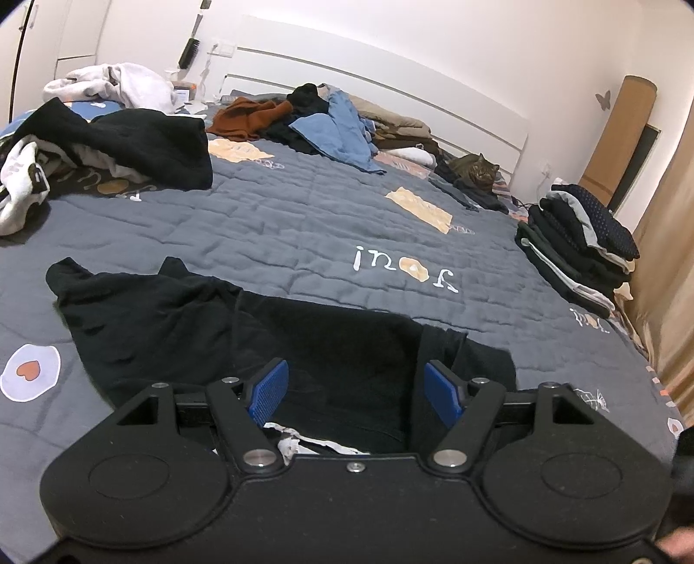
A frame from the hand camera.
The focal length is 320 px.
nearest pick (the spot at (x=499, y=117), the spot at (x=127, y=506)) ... The spot at (x=127, y=506).
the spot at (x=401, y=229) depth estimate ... 0.683 meters.
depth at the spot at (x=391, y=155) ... 1.353 meters.
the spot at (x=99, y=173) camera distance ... 0.427 meters.
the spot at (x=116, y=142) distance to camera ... 0.372 meters.
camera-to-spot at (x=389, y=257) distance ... 0.551 meters.
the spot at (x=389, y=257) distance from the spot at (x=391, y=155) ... 0.968 meters.
